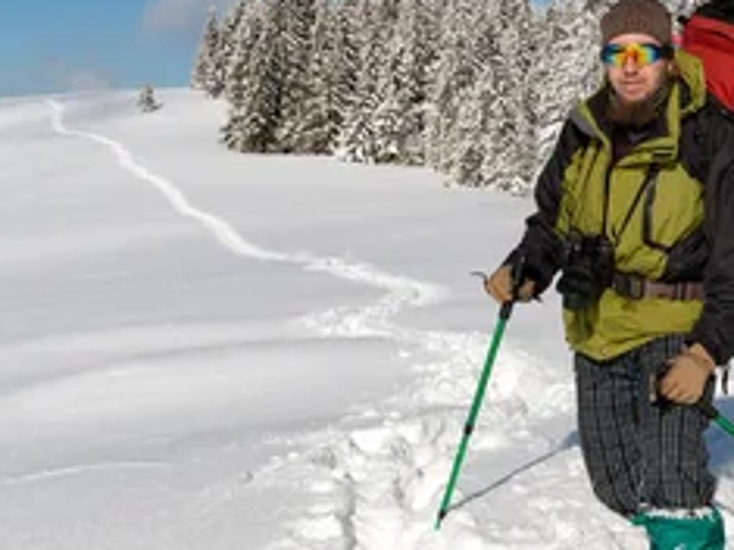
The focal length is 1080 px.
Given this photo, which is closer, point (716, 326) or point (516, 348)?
point (716, 326)

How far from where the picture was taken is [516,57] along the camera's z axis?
57740 mm

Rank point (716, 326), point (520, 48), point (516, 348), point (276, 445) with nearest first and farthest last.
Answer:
point (716, 326)
point (276, 445)
point (516, 348)
point (520, 48)

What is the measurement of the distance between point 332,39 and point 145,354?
60.5 metres

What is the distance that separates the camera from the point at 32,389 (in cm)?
967

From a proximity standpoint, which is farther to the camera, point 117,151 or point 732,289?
point 117,151

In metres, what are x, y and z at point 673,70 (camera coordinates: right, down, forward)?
(1.25, -0.83, 4.24)

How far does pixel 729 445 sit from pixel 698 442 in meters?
1.57

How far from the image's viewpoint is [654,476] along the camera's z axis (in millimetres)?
4414

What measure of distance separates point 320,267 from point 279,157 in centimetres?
4234

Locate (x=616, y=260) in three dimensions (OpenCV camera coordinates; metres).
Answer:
(1.05, -0.06, 4.47)

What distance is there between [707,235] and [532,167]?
4496 centimetres

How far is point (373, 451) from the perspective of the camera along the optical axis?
641 centimetres

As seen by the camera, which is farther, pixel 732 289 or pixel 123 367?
pixel 123 367

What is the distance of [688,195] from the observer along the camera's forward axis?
13.9 feet

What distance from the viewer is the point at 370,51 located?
227 ft

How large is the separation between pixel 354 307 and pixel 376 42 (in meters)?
60.0

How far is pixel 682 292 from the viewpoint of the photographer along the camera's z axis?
4.38 meters

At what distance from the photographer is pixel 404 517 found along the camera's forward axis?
5.22m

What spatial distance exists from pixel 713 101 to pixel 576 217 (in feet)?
2.59

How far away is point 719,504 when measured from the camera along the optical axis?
525 centimetres

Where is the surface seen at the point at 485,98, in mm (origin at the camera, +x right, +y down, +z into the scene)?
(6406, -9540, 57350)

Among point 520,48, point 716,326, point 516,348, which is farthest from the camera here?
point 520,48
